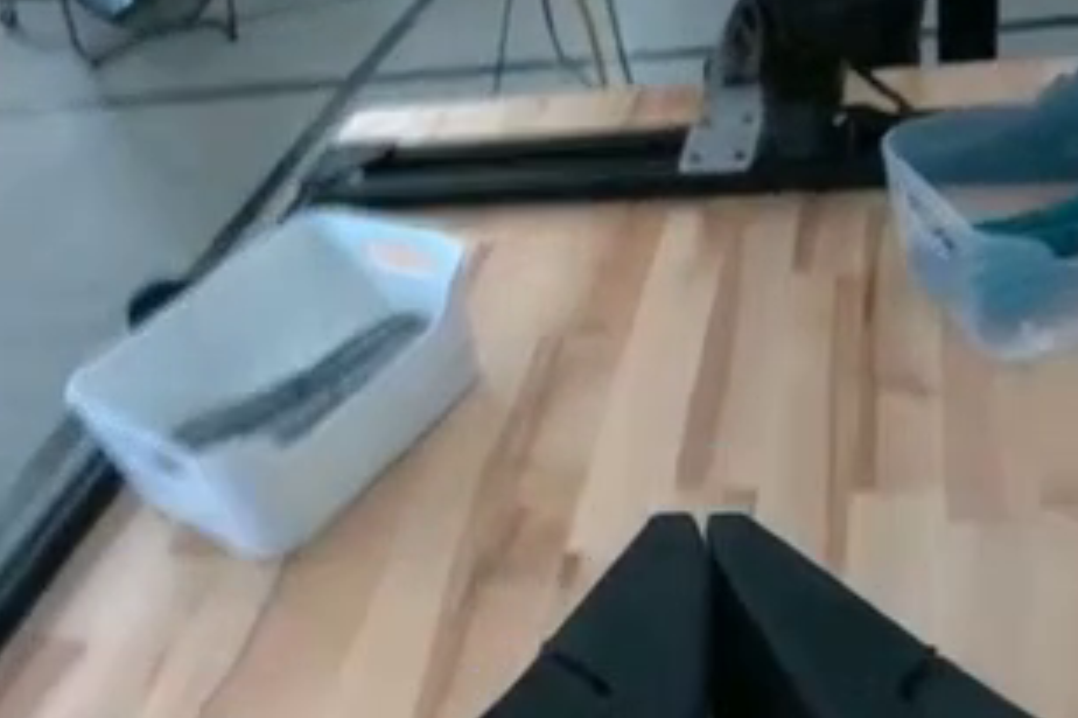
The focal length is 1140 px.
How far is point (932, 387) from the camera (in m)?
0.594
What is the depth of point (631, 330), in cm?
68.0
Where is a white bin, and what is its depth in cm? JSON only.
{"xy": [337, 274], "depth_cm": 70.9}
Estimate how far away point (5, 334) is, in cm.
241.8
